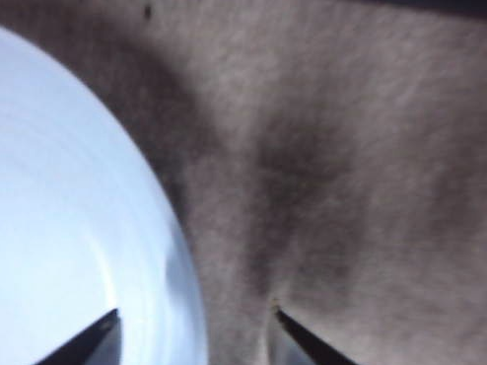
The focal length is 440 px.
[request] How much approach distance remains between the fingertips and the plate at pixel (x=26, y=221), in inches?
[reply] 2.2in
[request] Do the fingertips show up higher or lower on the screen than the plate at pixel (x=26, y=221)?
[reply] lower
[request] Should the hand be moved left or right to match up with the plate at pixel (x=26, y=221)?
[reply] left
